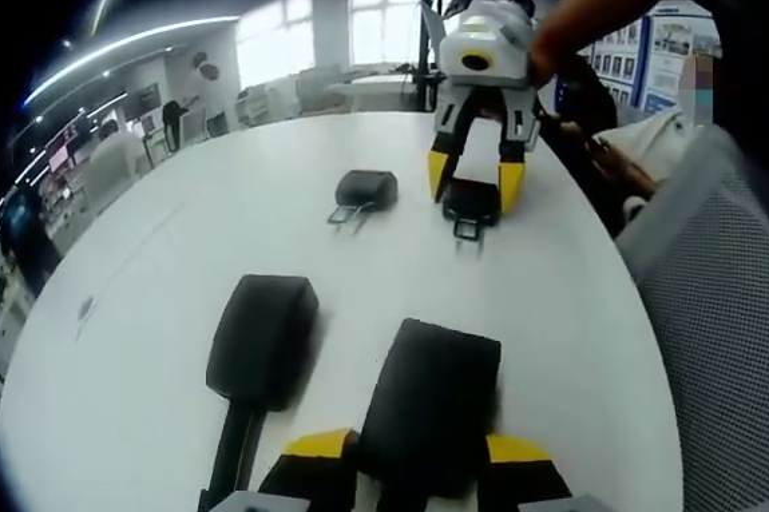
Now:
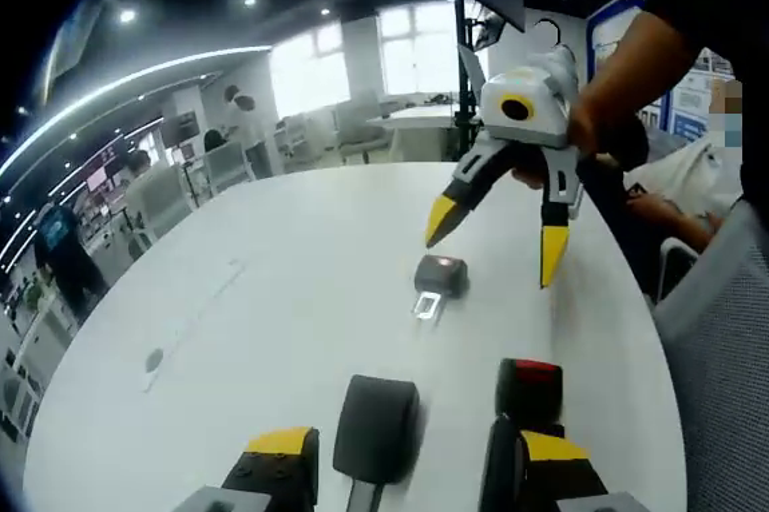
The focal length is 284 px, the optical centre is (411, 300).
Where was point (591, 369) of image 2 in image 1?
[543, 282]
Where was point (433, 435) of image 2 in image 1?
[335, 348]
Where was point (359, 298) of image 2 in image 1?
[278, 217]
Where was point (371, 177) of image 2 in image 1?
[318, 124]
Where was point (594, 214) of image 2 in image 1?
[549, 154]
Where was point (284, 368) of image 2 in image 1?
[191, 289]
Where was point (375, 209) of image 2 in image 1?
[314, 147]
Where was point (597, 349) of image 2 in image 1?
[549, 263]
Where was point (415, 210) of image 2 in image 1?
[355, 145]
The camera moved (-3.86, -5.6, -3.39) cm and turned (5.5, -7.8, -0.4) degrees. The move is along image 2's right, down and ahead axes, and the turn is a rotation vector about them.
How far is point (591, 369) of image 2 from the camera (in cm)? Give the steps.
Same point in image 1: (543, 282)
Lens distortion: too large to triangulate
Depth ≈ 21.0 cm
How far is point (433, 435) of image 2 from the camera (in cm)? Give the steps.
Same point in image 1: (335, 348)
Lens distortion: too large to triangulate
Depth ≈ 19.1 cm
